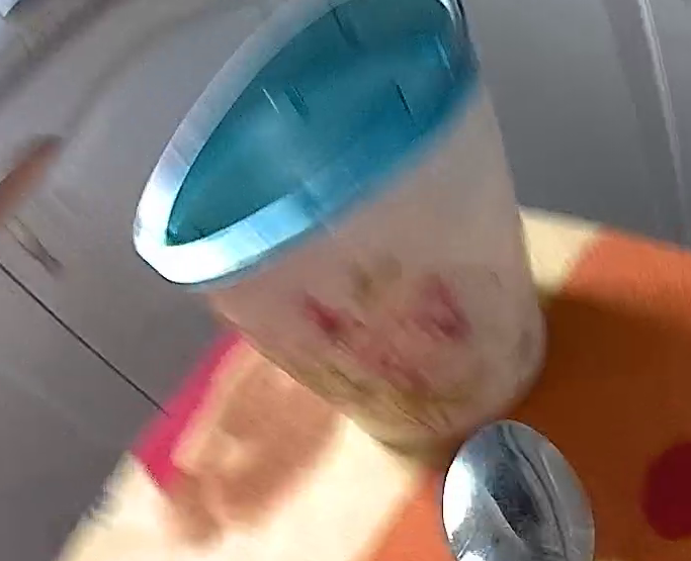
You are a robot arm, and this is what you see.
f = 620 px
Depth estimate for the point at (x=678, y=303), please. 21.4 cm
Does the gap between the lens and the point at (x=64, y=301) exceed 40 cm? yes
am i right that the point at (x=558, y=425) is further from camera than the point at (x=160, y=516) no
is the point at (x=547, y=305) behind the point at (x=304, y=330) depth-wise yes
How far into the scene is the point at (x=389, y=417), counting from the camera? 22.0 cm
